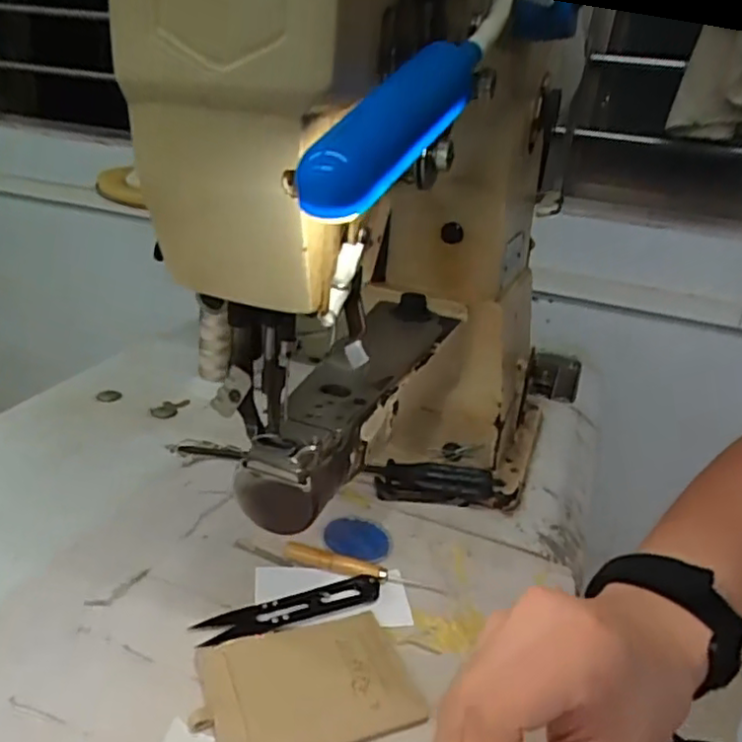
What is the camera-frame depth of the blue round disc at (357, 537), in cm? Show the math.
Opposite edges: (323, 531), (391, 548)
Real size across the view ≈ 5.1 cm
Size in pixels = √((391 − 323)² + (548 − 531)²) = 70 px
Focal length ≈ 650 px
Depth = focal length × real size / size in pixels = 650 × 5.1 / 70 = 47.4 cm
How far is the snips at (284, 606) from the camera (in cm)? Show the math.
Opposite edges: (190, 630), (378, 578)
Real size across the view ≈ 12.1 cm
Size in pixels = √((378 − 190)² + (630 − 578)²) = 195 px
Depth = focal length × real size / size in pixels = 650 × 12.1 / 195 = 40.3 cm
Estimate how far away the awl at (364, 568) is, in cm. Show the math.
Opposite edges: (282, 549), (446, 596)
Real size across the view ≈ 11.6 cm
Size in pixels = √((446 − 282)² + (596 − 549)²) = 171 px
Depth = focal length × real size / size in pixels = 650 × 11.6 / 171 = 44.1 cm
